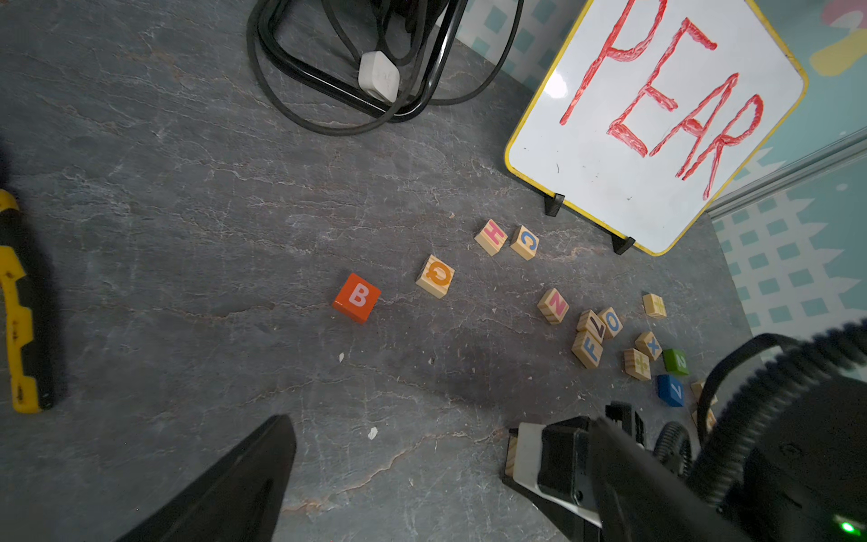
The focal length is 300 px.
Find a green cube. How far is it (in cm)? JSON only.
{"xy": [675, 358], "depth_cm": 43.8}
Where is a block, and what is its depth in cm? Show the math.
Location: (356, 298)
Edges: (347, 315), (367, 282)
Size in the image = √((367 − 347)² + (315 − 282)²) = 39 px
Actual size ≈ 3.1 cm
Distance from the camera = focal length × actual size ÷ size in the image = 300 × 3.1 ÷ 39 = 23.8 cm
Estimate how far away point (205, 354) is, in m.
0.206
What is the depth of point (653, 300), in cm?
46.8
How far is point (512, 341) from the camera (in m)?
0.331
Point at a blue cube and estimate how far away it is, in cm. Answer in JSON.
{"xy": [669, 392], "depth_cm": 40.4}
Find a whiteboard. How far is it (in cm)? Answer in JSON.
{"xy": [673, 83], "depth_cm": 38.0}
